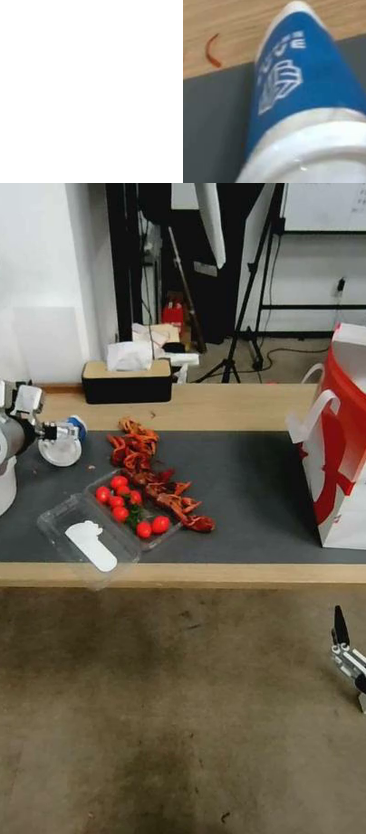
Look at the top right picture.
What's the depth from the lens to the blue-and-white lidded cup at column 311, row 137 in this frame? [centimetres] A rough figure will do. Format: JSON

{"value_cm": 13}

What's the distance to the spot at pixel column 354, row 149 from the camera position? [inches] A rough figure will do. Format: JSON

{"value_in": 5}

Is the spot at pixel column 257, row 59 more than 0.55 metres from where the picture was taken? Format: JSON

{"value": false}

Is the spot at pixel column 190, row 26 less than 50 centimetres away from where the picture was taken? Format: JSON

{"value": true}

